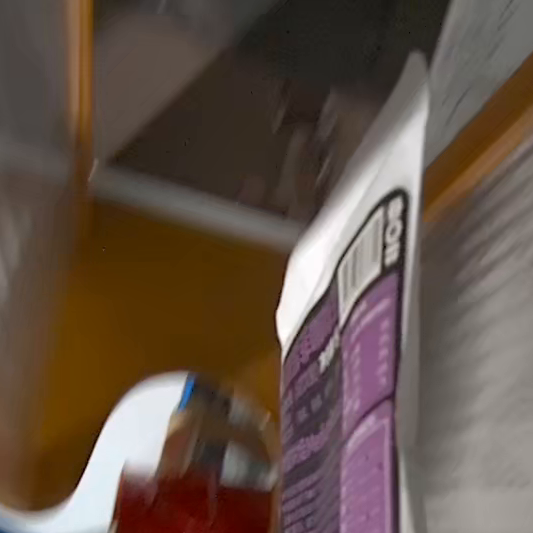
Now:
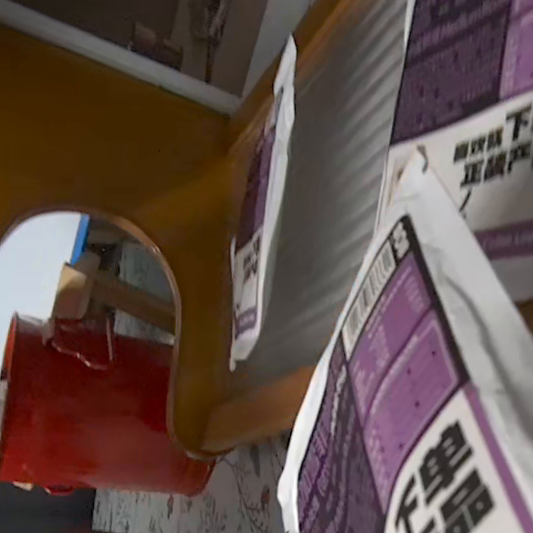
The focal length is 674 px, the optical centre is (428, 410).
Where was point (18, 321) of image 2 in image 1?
[125, 481]
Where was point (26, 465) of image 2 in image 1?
out of view
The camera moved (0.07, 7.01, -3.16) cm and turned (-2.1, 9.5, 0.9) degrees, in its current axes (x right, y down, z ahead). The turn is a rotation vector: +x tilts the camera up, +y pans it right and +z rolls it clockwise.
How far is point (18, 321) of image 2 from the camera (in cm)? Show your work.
Match in image 1: (125, 481)
Lens distortion: small, but non-square pixels can throw off triangulation
Depth by eye ≈ 36.7 cm
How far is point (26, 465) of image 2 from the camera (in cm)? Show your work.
Match in image 1: out of view, so can't triangulate
Depth by eye ≈ 36.3 cm
